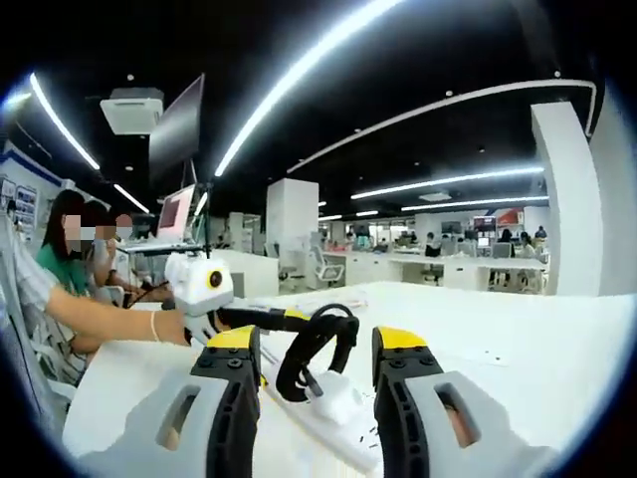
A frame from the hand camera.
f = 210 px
Seen from the camera, which is farther off, point (372,112) or point (274,84)? point (372,112)
Seen from the camera, which is farther off, point (249,95) or point (258,63)? point (249,95)
Seen from the camera, which is farther off, point (407,219) or point (178,289)? point (407,219)
